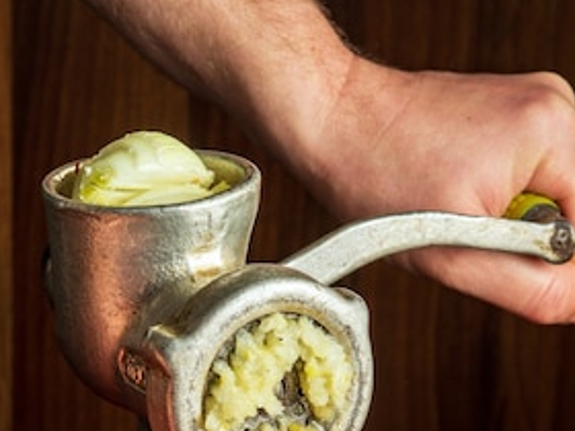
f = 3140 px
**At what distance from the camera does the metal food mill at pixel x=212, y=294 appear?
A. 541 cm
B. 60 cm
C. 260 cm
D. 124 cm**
D

